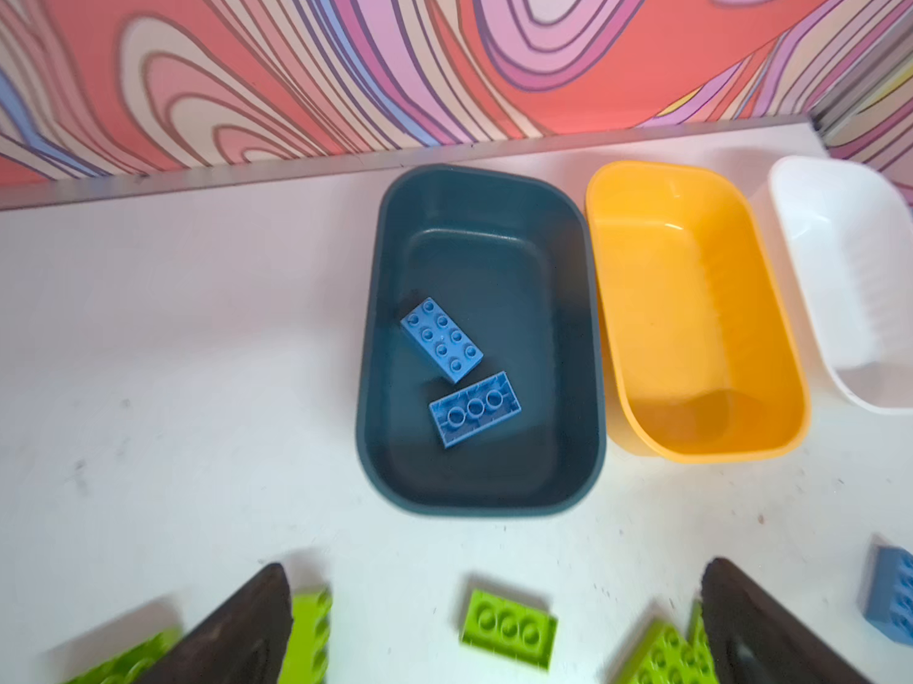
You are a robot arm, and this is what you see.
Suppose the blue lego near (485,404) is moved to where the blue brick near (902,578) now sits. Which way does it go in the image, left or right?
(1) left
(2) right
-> (2)
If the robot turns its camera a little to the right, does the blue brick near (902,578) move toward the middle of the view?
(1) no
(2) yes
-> (2)
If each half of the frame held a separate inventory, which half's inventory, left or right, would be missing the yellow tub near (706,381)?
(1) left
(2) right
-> (1)
